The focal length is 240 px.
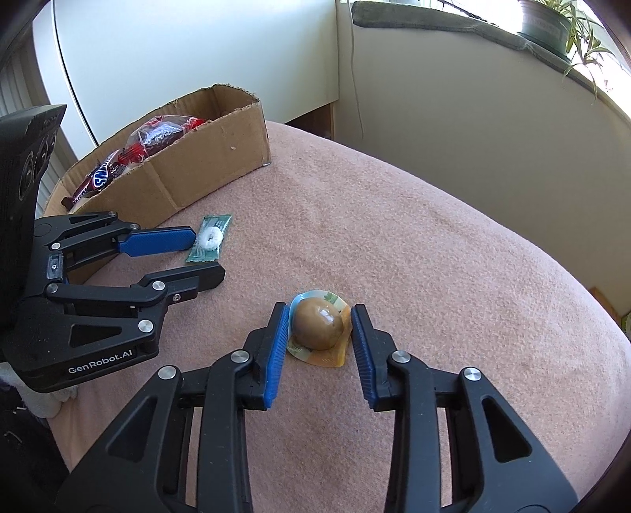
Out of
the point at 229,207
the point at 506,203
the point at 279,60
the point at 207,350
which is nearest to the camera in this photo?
the point at 207,350

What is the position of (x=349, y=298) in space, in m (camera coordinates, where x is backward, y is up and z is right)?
(-0.136, -0.028, 0.019)

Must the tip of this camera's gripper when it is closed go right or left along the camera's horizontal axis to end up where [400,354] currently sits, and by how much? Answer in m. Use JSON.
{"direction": "right", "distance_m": 0.028}

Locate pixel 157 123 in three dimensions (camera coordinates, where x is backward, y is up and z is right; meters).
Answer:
(-0.152, 0.105, -0.134)

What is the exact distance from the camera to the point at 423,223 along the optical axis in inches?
6.50

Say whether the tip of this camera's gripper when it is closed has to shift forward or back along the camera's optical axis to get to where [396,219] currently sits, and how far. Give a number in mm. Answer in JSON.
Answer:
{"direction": "forward", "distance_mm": 39}

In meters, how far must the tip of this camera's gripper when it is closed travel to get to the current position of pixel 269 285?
0.037

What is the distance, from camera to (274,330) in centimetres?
9.6

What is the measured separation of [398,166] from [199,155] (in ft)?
1.937

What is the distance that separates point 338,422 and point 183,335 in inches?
4.02

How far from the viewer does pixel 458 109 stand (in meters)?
0.408

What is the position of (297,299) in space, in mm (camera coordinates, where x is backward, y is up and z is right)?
(-133, -28, -11)

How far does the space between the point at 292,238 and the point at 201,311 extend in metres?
0.077

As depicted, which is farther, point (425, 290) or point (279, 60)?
point (279, 60)

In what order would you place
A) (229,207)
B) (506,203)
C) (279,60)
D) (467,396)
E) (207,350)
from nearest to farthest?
(467,396) → (207,350) → (229,207) → (279,60) → (506,203)

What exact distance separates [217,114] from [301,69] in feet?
1.091

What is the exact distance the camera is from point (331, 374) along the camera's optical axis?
112 millimetres

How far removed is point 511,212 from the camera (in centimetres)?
45.9

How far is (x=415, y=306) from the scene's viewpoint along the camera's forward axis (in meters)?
0.130

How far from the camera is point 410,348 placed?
0.379 ft

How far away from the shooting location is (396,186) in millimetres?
188

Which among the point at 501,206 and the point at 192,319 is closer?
the point at 192,319

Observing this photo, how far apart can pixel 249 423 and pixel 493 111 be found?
0.615 metres

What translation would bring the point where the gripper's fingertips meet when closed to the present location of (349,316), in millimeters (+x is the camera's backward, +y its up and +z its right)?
(4, 1, 16)

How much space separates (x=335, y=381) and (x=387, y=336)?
42 mm

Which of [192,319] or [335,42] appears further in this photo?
[335,42]

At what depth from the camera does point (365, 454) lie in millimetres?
85
